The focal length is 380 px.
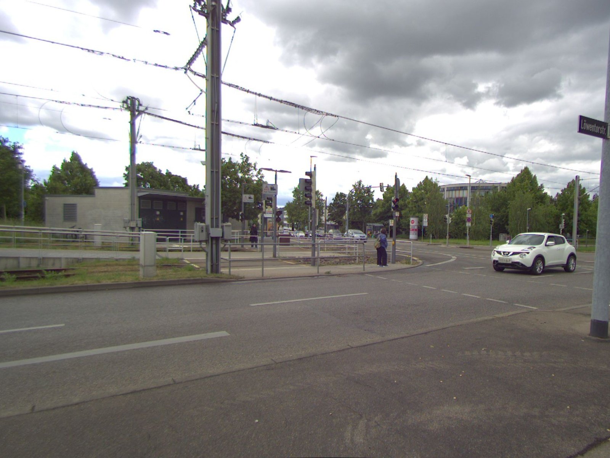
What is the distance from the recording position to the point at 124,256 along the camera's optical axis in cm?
1556

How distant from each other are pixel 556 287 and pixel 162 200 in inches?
1084

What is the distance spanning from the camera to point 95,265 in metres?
13.2

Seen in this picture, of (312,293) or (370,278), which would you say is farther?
(370,278)

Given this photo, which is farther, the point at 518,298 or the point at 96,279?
the point at 96,279

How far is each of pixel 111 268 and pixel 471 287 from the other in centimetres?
1112

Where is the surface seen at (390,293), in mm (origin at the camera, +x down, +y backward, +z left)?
(1431, -8587, -1991)

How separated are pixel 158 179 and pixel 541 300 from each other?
5119cm

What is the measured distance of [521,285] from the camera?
9.80 m

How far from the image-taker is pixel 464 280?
426 inches

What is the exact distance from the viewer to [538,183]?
6288 cm

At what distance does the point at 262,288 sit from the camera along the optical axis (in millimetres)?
8937

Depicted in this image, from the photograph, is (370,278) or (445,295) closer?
(445,295)

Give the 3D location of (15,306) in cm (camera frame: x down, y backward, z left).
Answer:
(132, -706, 511)

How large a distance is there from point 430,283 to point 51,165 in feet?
149

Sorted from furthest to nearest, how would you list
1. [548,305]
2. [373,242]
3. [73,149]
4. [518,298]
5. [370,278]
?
[73,149]
[373,242]
[370,278]
[518,298]
[548,305]

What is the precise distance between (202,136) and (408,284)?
714cm

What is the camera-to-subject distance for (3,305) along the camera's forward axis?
7013mm

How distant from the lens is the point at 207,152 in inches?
442

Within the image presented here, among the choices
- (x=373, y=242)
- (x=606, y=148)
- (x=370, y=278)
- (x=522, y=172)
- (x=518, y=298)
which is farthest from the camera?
(x=522, y=172)

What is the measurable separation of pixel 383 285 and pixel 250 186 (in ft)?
75.4

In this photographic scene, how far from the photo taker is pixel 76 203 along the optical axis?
29.4 meters

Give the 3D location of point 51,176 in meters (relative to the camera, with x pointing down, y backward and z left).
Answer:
(-5.38, -42.41, 27.03)
